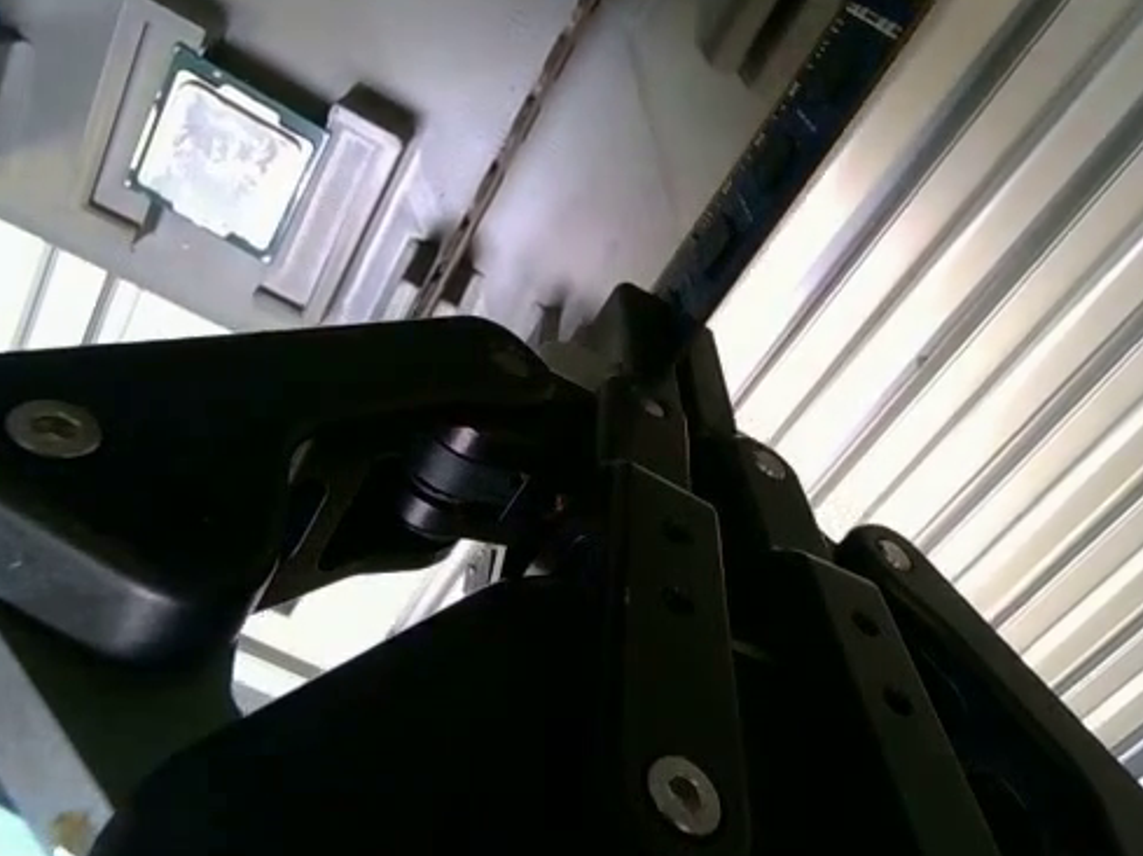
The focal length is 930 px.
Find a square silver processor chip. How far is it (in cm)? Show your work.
Pixel: (223, 153)
Opposite edges: (153, 117), (301, 191)
Apparent span = √((301 - 153)² + (191 - 117)²) = 165 px
Physical span ≈ 3.6 cm
Distance = focal length · physical span / apparent span = 930 · 3.6 / 165 = 20.3 cm
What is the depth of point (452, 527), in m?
0.11
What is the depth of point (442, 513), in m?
0.11
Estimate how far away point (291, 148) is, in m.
0.21
